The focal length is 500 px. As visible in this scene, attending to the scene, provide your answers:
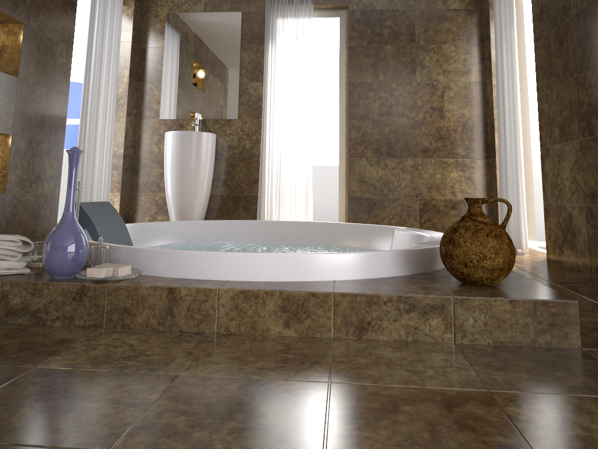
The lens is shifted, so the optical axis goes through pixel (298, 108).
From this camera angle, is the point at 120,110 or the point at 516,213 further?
the point at 120,110

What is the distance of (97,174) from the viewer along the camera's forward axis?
4.09m

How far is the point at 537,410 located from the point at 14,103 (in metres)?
3.15

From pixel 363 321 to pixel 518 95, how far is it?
2.83 metres

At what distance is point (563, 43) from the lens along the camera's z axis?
9.91 feet

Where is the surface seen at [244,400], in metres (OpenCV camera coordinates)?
(-0.11, 0.57, 0.99)

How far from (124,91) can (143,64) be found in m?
0.38

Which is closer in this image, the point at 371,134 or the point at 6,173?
the point at 6,173

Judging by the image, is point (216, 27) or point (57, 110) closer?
point (57, 110)

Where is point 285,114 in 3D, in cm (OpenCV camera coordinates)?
(-13, 6, 476)

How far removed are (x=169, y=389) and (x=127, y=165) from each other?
396cm

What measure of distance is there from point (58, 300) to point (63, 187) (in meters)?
3.39

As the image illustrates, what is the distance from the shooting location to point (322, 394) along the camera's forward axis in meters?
1.02

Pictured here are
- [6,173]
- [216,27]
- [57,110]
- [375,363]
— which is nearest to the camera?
[375,363]

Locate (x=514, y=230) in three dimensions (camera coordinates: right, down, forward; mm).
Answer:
(1589, 896, 3717)

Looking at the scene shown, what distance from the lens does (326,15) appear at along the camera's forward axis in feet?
16.5

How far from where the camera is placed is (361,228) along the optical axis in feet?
10.2

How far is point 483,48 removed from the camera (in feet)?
15.5

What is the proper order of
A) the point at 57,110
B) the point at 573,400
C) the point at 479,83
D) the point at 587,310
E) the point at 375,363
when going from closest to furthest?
1. the point at 573,400
2. the point at 375,363
3. the point at 587,310
4. the point at 57,110
5. the point at 479,83

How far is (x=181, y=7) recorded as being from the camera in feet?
16.6

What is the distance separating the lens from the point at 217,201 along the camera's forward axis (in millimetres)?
4715

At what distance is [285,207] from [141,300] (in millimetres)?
3174

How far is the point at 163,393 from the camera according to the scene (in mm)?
1019
